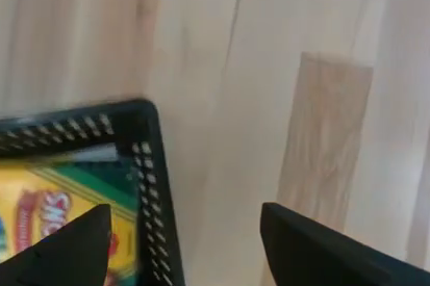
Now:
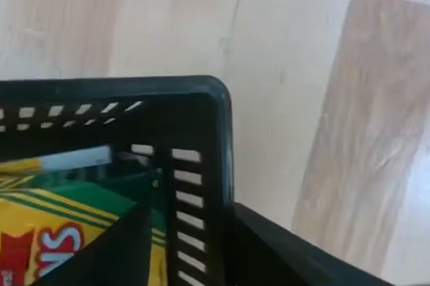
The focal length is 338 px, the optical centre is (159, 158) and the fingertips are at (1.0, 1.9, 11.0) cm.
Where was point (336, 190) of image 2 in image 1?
[303, 188]
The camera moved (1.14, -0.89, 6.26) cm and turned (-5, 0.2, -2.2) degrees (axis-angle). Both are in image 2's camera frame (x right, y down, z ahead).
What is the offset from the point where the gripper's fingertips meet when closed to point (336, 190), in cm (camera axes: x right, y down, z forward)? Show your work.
Same point in image 1: (303, 188)
Lens distortion: small
Corrected for the turn = (303, 188) rotated by (5, -0.2, 2.2) degrees = (300, 164)
Shift in x = 300 − 336 = -36 px
Pixels from centre = 300 − 159 = 141 px
Depth = (focal length × move right − pixels from centre × move ahead) / shift = (338 × 1.14 − 141 × 6.26) / (-36) = (385.32 − 882.66) / (-36) = -497.34 / (-36) = 13.8 cm
Right of the camera = (x − centre x) × depth / focal length = (336 − 159) × 13.8 / 338 = 7.2 cm
Down from the camera = (y − centre y) × depth / focal length = (190 − 158) × 13.8 / 338 = 1.3 cm
Offset = (right, down, depth) − fingertips = (7.2, 1.3, 13.8) − (1.0, 1.9, 11.0) = (6.2, -0.6, 2.8) cm
Between the fingers? no
